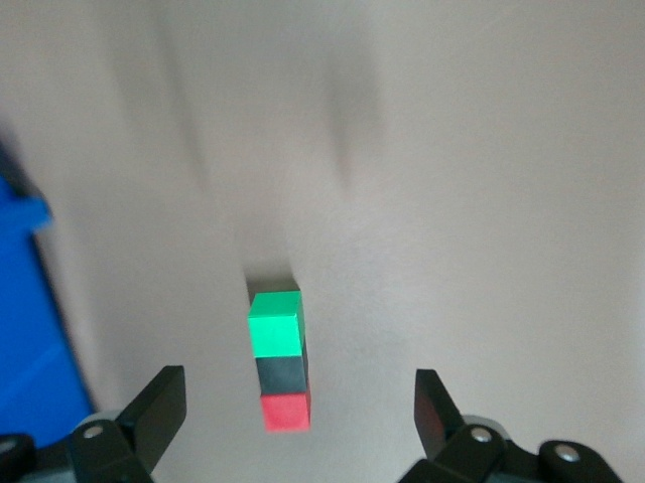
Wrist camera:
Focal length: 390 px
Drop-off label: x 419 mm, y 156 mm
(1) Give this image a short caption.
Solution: Gripper facing stacked blocks
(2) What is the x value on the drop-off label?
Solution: The x value is 419 mm.
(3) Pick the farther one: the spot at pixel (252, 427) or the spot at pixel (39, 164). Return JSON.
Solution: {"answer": "spot at pixel (252, 427)"}
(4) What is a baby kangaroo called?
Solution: A joey
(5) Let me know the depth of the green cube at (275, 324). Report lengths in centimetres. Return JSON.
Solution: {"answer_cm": 24.5}
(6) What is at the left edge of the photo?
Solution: It is a bright blue object, possibly a plastic bin, only partly in view.
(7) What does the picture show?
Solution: A small stack of coloured blocks stands on a pale surface between two black gripper fingers, with a blue object at the left edge.
